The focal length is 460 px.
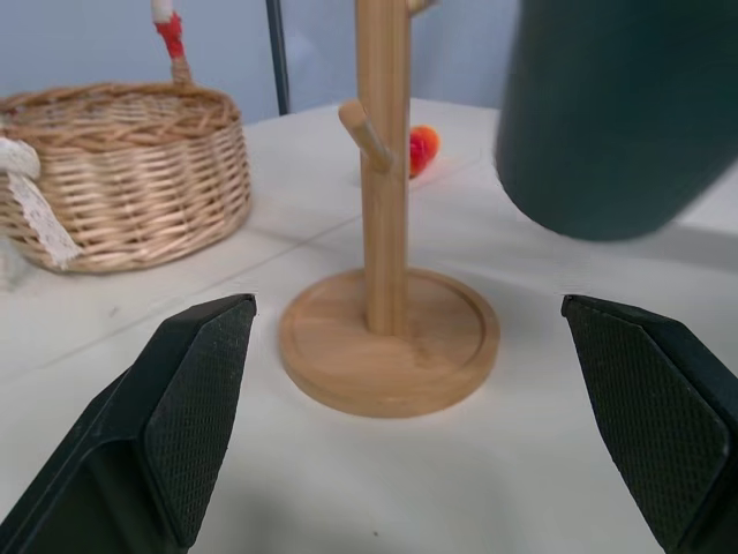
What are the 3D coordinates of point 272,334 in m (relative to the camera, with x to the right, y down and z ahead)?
(-0.058, 0.033, 0.272)

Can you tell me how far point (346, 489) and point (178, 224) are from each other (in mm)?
241

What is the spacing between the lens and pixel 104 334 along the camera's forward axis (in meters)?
0.277

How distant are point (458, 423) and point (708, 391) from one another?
0.524 feet

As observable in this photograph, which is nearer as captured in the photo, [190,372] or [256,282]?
[190,372]

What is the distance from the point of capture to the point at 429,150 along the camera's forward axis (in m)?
0.500

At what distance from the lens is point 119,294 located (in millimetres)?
313

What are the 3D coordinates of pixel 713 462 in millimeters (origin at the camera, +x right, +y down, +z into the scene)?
(45, 24, 59)

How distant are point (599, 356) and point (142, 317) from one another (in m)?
0.277

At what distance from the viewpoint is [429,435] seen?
8.14 inches

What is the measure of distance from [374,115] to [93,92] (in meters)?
0.364

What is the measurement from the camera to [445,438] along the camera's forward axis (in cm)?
20.5

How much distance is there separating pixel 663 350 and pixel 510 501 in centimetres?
12.8

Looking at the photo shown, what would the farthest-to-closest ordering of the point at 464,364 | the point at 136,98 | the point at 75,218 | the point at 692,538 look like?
the point at 136,98 > the point at 75,218 > the point at 464,364 > the point at 692,538

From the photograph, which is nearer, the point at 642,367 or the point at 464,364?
the point at 642,367

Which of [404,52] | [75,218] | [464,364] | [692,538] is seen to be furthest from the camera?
[75,218]

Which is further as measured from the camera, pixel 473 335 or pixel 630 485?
pixel 473 335

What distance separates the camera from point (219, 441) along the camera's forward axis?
7.8 cm

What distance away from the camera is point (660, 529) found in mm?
69

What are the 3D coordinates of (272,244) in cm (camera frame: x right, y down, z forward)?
(-7.9, -2.8, 37.2)

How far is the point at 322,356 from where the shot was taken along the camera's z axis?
0.238 m

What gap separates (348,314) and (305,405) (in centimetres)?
6.3

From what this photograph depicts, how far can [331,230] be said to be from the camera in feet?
1.287
